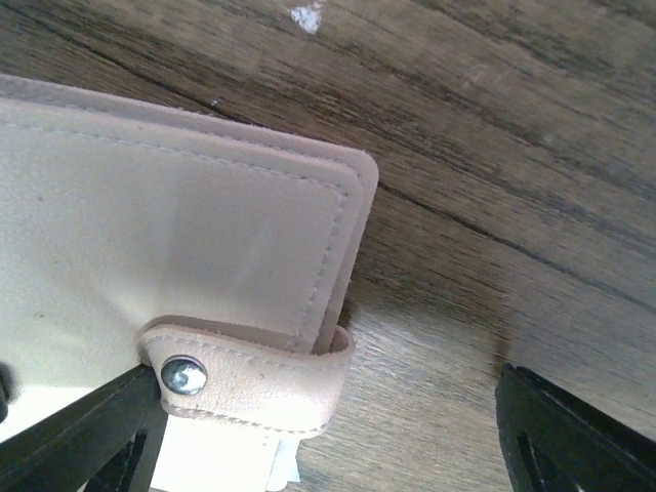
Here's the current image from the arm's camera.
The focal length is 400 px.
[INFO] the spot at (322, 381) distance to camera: 8.5 centimetres
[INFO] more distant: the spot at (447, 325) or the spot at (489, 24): The spot at (447, 325)
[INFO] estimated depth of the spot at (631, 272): 8.5 centimetres
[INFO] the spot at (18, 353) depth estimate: 8.3 centimetres
